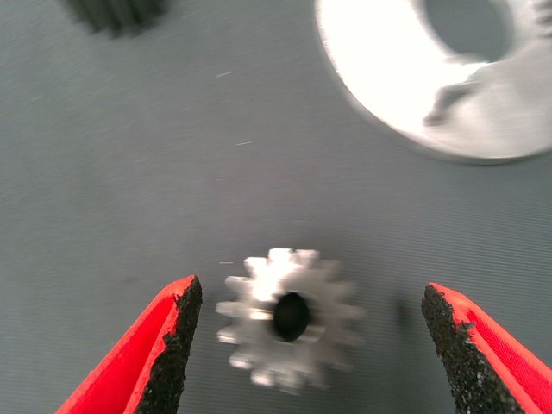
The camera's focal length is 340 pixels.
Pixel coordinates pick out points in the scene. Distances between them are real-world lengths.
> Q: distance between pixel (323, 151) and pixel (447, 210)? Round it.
6 cm
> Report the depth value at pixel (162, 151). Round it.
13 cm
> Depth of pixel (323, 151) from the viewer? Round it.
13 cm
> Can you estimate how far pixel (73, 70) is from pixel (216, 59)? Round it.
6 cm
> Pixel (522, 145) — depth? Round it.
14 cm
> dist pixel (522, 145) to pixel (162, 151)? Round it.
15 cm
